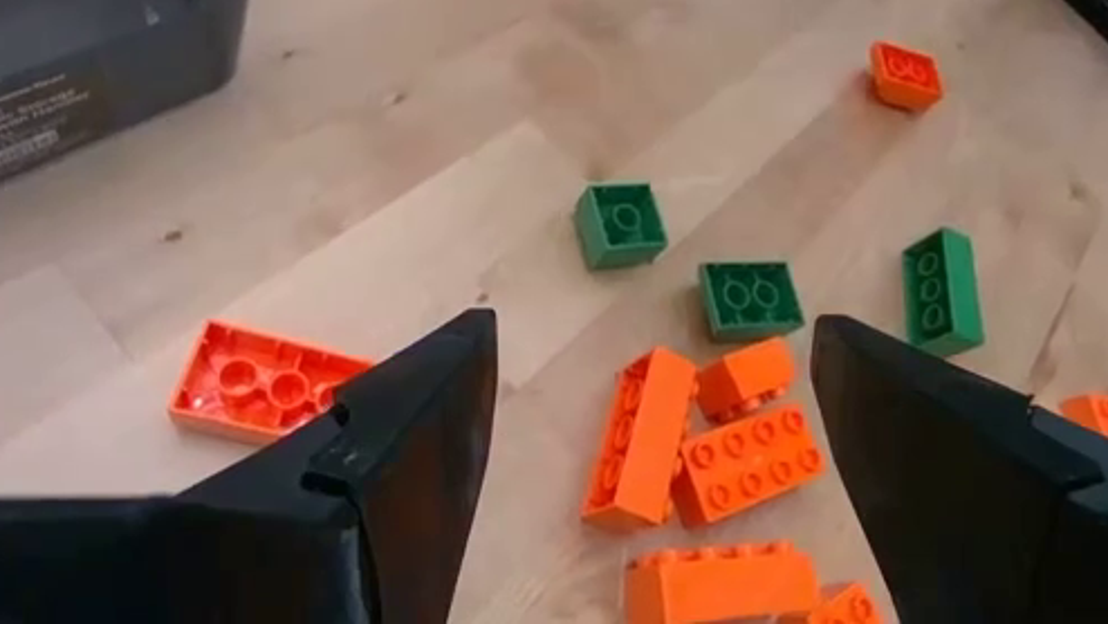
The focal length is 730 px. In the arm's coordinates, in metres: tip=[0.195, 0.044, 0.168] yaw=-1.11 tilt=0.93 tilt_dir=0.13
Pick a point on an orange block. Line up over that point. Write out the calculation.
Orange block: at (626, 503)
Spot straight below the gripper: (410, 515)
Offset right in the image ≈ 0.071 m
Offset up in the image ≈ 0.003 m
Image right, in the arm's axes = (cos(yaw), sin(yaw)) = (cos(-1.11), sin(-1.11)) = (0.445, -0.896)
Image up, in the arm's axes = (-sin(yaw), cos(yaw)) = (0.896, 0.445)
Move = offset right × image right + offset up × image up = 0.071 × (0.445, -0.896) + 0.003 × (0.896, 0.445) = (0.034, -0.062) m
Target = tip + move = (0.195, 0.044) + (0.034, -0.062) = (0.229, -0.018) m
Distance to move = √(0.034² + (-0.062)²) = 0.071 m
Already lined up (within 0.02 m)? 0.071 ≥ 0.02, so no
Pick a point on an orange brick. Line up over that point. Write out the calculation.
Orange brick: at (745, 380)
Spot straight below the gripper: (410, 515)
Offset right in the image ≈ 0.125 m
Offset up in the image ≈ 0.053 m
Image right, in the arm's axes = (cos(yaw), sin(yaw)) = (cos(-1.11), sin(-1.11)) = (0.445, -0.896)
Image up, in the arm's axes = (-sin(yaw), cos(yaw)) = (0.896, 0.445)
Move = offset right × image right + offset up × image up = 0.125 × (0.445, -0.896) + 0.053 × (0.896, 0.445) = (0.103, -0.088) m
Target = tip + move = (0.195, 0.044) + (0.103, -0.088) = (0.298, -0.044) m
Distance to move = √(0.103² + (-0.088)²) = 0.135 m
Already lined up (within 0.02 m)? 0.135 ≥ 0.02, so no
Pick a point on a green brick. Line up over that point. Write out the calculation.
Green brick: at (940, 274)
Spot straight below the gripper: (410, 515)
Offset right in the image ≈ 0.257 m
Offset up in the image ≈ 0.126 m
Image right, in the arm's axes = (cos(yaw), sin(yaw)) = (cos(-1.11), sin(-1.11)) = (0.445, -0.896)
Image up, in the arm's axes = (-sin(yaw), cos(yaw)) = (0.896, 0.445)
Move = offset right × image right + offset up × image up = 0.257 × (0.445, -0.896) + 0.126 × (0.896, 0.445) = (0.227, -0.174) m
Target = tip + move = (0.195, 0.044) + (0.227, -0.174) = (0.422, -0.130) m
Distance to move = √(0.227² + (-0.174)²) = 0.286 m
Already lined up (within 0.02 m)? 0.286 ≥ 0.02, so no
